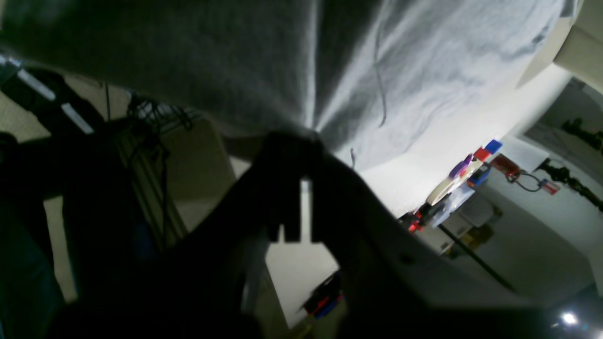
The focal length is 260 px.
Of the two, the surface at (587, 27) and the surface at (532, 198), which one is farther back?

the surface at (532, 198)

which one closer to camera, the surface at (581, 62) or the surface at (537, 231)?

the surface at (581, 62)

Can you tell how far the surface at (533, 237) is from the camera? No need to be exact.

approximately 3.8 metres

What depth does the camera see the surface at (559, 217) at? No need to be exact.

approximately 3.6 metres

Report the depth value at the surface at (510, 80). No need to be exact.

approximately 0.4 metres

